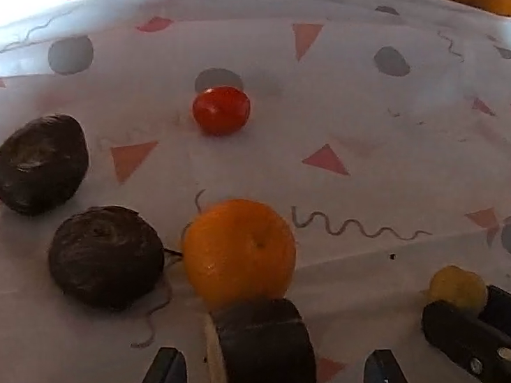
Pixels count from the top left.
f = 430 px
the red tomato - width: 32 millimetres
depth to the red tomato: 216 millimetres
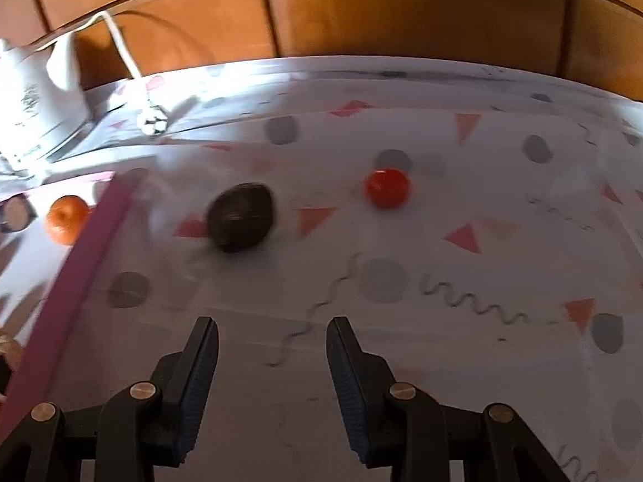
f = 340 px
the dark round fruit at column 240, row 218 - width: 45 millimetres
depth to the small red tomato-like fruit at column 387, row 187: 215 millimetres
